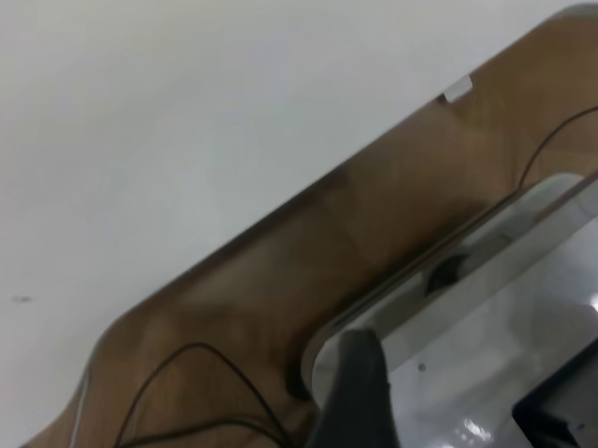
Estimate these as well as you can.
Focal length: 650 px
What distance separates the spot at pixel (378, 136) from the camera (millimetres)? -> Approx. 357 millimetres
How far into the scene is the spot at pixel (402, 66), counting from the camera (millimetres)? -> Approx. 365 millimetres
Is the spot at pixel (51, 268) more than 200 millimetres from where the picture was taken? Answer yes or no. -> Yes
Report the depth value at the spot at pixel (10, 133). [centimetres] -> Approx. 32.7 centimetres
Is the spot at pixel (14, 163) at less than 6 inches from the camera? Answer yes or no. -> No
